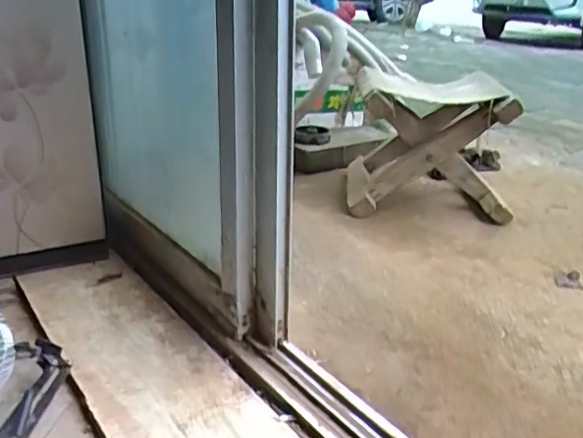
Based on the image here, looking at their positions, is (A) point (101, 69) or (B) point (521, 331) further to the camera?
(A) point (101, 69)

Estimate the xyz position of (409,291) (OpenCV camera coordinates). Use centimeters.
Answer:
(16.9, 10.3, 85.7)

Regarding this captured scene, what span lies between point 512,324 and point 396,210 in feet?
1.266

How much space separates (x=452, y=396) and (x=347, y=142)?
2.355ft

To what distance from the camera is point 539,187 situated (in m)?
1.304

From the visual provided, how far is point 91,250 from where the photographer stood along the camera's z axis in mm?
1021

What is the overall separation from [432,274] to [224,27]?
46.2 cm

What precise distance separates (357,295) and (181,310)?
0.266 m

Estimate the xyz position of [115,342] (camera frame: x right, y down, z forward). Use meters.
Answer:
(-0.246, 0.172, 0.836)

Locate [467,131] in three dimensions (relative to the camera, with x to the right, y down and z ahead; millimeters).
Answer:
(309, -154, 1052)

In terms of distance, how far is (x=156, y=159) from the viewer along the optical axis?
1343mm

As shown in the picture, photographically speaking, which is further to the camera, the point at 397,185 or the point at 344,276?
the point at 397,185

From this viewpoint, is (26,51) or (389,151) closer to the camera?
(26,51)

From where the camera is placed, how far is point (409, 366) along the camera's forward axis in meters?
0.767

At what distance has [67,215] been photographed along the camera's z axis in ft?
3.210

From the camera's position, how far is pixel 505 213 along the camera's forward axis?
1.090m

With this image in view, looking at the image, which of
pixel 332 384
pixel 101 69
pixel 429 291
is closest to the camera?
pixel 332 384

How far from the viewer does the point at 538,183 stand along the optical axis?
132.9 cm

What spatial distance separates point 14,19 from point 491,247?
2.579 feet

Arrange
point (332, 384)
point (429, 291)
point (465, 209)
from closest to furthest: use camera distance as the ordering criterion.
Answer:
point (332, 384), point (429, 291), point (465, 209)

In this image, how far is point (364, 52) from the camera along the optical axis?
1.227 metres

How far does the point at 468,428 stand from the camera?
68.1 cm

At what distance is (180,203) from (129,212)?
0.393 metres
